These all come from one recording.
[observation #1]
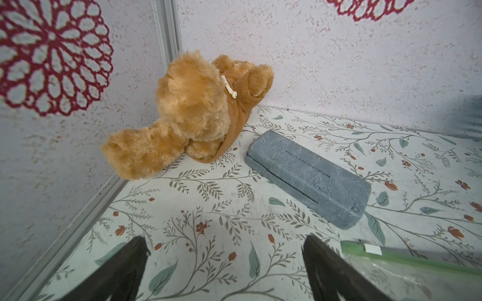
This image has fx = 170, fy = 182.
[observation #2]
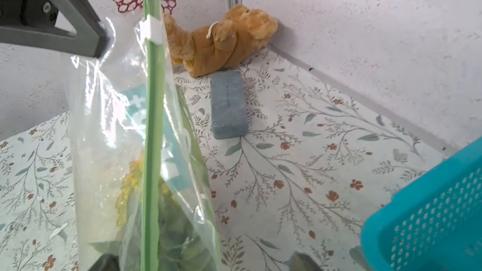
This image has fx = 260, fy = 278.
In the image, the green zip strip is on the left.
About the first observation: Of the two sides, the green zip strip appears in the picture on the right.
